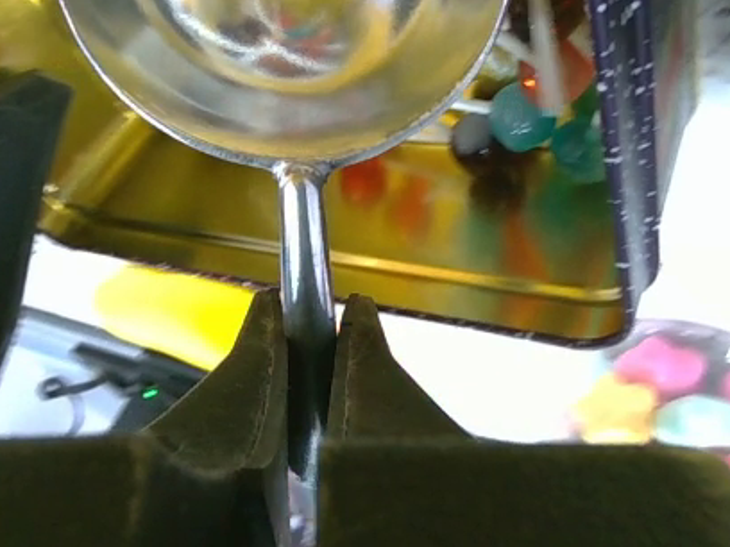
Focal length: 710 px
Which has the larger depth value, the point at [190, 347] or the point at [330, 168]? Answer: The point at [190, 347].
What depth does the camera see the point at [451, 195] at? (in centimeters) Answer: 15.5 cm.
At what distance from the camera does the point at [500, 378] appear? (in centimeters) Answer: 27.7 cm.
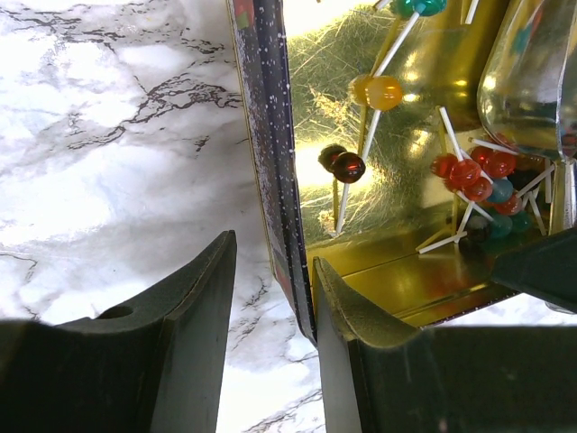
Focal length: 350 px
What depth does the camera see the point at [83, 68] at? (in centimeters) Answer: 12.2 cm.
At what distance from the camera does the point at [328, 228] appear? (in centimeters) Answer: 17.9 cm.
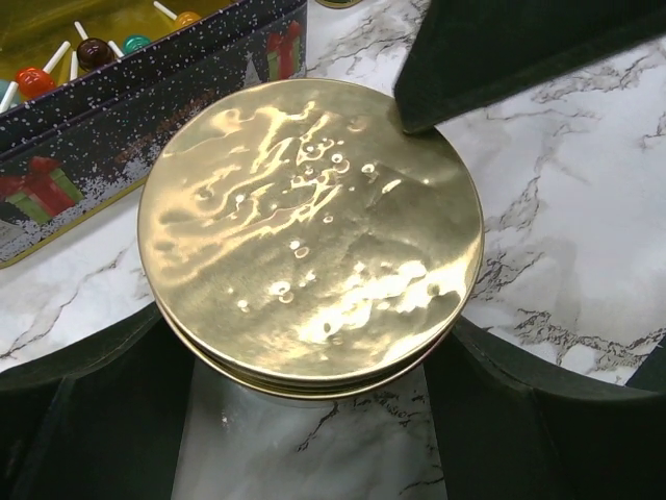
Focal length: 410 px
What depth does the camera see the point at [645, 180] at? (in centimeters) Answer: 19.7 cm.
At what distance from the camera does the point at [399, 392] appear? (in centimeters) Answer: 14.4 cm.
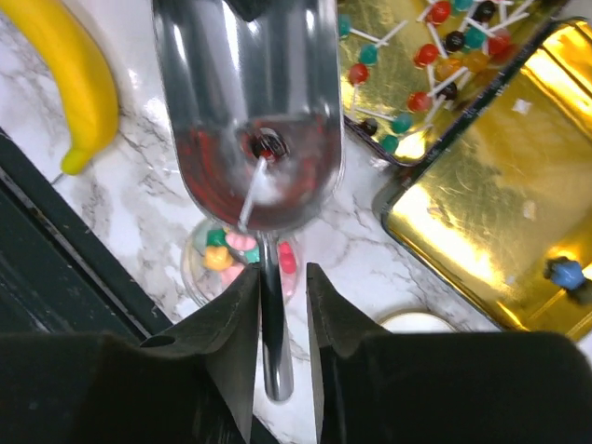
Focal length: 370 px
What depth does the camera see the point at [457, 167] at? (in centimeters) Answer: 28.3 cm.
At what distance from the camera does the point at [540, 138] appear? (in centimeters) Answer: 27.4 cm.
